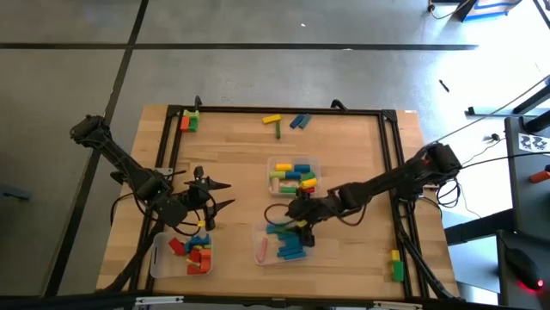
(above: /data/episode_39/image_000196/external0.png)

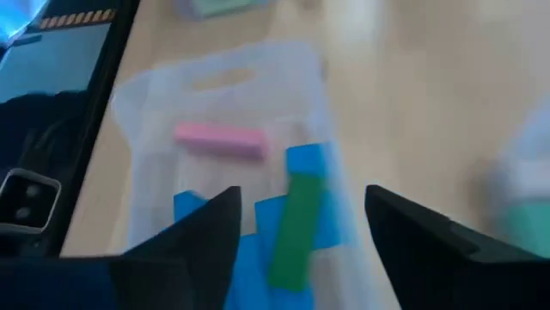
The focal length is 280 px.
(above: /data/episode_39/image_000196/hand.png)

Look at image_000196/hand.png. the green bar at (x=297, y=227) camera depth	7 in
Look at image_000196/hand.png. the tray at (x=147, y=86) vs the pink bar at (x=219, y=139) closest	The pink bar
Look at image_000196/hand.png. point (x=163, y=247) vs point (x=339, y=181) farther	Point (x=339, y=181)
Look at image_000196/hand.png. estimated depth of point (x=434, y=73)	9 in
